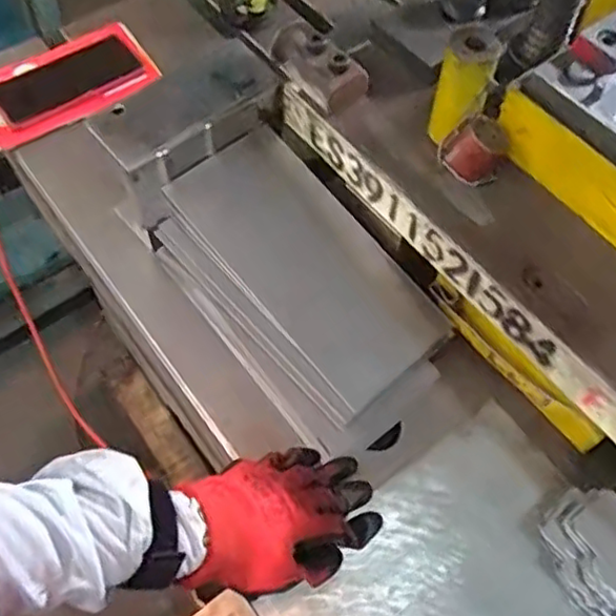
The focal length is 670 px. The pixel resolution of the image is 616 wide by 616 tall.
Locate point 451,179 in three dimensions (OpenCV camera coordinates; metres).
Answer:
(0.118, -0.106, 0.543)

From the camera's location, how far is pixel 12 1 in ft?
3.41

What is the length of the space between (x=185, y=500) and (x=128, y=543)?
0.04m

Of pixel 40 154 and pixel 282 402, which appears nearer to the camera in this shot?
pixel 282 402

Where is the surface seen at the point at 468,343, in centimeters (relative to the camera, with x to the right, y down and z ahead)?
(14.4, 3.1, 60.1)

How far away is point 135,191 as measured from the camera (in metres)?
0.57

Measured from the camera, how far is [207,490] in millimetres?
455

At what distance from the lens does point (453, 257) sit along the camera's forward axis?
53.8 cm

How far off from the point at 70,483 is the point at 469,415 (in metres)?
0.33

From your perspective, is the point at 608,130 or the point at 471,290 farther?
the point at 471,290

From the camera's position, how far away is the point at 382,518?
542mm

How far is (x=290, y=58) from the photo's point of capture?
23.53 inches

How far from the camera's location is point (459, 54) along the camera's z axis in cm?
49.3

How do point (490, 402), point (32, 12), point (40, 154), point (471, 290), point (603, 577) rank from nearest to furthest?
point (603, 577), point (471, 290), point (490, 402), point (40, 154), point (32, 12)

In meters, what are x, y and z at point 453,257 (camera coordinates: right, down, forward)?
(0.118, -0.041, 0.538)

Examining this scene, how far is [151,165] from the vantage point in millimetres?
566

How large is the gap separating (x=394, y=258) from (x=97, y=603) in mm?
367

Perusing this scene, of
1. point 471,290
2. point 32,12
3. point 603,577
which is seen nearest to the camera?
point 603,577

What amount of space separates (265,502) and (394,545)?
0.434 feet

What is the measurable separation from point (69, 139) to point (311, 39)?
1.023ft

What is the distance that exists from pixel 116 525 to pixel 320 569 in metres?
0.16

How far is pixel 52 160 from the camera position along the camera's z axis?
29.28 inches
